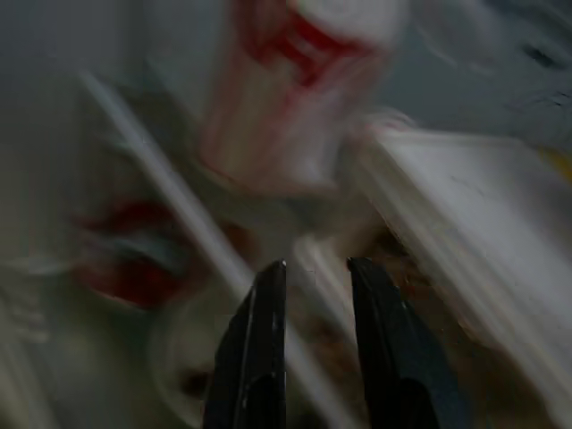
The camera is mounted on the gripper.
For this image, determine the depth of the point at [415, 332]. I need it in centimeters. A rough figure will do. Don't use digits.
Eight centimetres
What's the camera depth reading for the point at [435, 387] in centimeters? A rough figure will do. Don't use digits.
Seven centimetres
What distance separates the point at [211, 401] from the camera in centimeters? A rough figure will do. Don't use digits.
Seven centimetres
